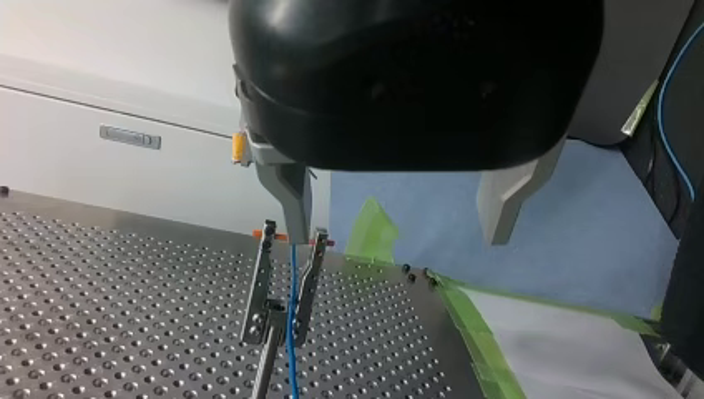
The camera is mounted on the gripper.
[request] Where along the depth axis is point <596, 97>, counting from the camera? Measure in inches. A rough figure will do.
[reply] It's roughly 44 inches from the lens.
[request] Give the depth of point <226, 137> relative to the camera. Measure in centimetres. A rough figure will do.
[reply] The depth is 105 centimetres.
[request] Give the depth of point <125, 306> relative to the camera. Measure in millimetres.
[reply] 436 millimetres, roughly.
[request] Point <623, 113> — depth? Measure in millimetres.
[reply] 1102 millimetres.
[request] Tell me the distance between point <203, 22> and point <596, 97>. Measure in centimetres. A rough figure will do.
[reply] They're about 94 centimetres apart.
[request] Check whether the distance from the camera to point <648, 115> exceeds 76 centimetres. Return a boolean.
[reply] True
